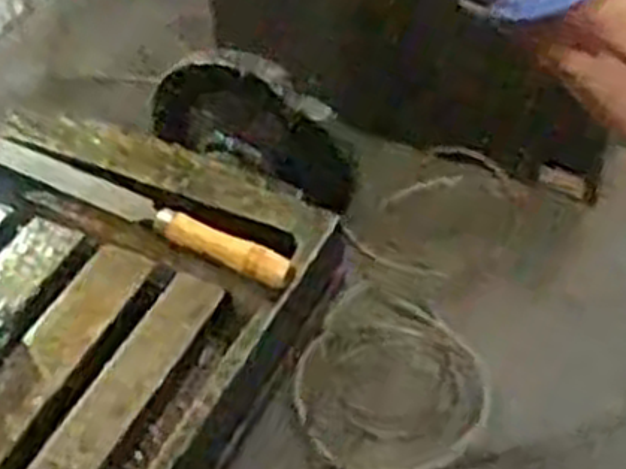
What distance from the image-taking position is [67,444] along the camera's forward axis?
0.527 metres

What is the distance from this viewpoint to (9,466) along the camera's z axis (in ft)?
1.720

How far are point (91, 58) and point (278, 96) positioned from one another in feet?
5.644

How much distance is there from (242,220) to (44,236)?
0.113 meters

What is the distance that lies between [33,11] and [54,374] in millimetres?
1848

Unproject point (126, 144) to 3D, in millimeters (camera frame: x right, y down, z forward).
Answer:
(-115, -56, 672)

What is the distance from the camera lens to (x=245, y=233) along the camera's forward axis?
2.045ft

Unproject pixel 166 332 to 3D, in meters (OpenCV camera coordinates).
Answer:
(-0.076, 0.050, 0.569)

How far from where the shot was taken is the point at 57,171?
649 mm

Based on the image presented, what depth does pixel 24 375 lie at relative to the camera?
1.797 ft

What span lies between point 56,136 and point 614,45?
0.454 meters

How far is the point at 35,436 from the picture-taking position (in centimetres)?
53.5

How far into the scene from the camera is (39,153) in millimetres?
657

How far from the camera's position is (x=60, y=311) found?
1.897 ft

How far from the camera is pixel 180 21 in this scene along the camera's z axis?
239.8 cm

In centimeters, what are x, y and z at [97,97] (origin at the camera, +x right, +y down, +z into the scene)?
(-39.4, -25.0, 198.6)

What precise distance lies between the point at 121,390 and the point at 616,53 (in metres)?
0.328
